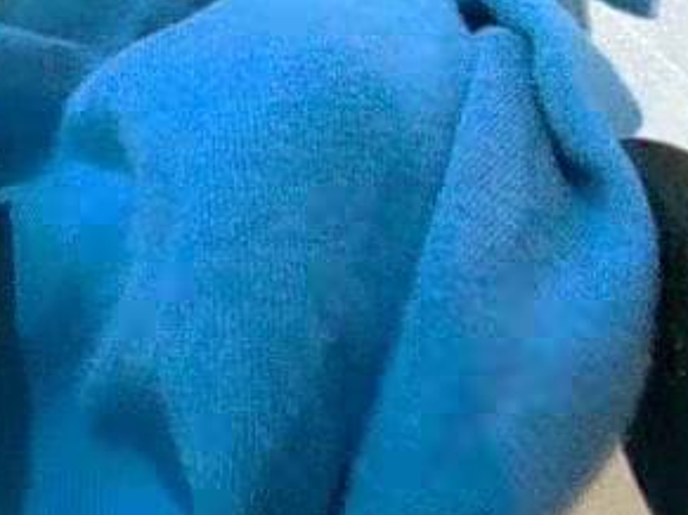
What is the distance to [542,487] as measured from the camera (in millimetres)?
78

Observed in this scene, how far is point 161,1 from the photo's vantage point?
123 mm

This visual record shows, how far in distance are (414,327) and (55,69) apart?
5.3cm

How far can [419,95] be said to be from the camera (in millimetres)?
85

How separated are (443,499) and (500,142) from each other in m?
0.03

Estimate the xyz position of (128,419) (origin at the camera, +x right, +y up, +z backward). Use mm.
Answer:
(-17, -13, -78)

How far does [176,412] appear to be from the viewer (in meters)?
0.07

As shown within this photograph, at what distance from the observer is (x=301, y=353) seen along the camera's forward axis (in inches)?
2.91

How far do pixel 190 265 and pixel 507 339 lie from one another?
25 mm

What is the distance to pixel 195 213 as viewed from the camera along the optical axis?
0.08 m

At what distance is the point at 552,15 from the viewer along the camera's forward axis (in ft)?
0.31

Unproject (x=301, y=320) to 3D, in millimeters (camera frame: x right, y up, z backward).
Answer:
(-3, -5, -75)

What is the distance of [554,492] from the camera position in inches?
3.09

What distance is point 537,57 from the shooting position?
0.306 ft

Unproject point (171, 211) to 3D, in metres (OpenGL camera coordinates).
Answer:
(-0.014, 0.004, -0.080)

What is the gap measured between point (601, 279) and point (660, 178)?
0.02 metres

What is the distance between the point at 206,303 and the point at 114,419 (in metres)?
0.01
